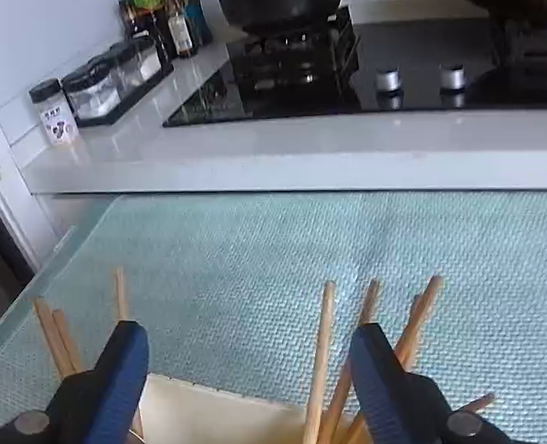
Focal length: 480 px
Along the viewing direction, how far away is point (x=495, y=12)? A rough figure will do.
599 mm
Along the viewing direction, how far away is point (x=155, y=209)? A rough figure will do.
624 mm
Along the viewing direction, how far away is point (x=229, y=108)? A rough figure will do.
694 mm
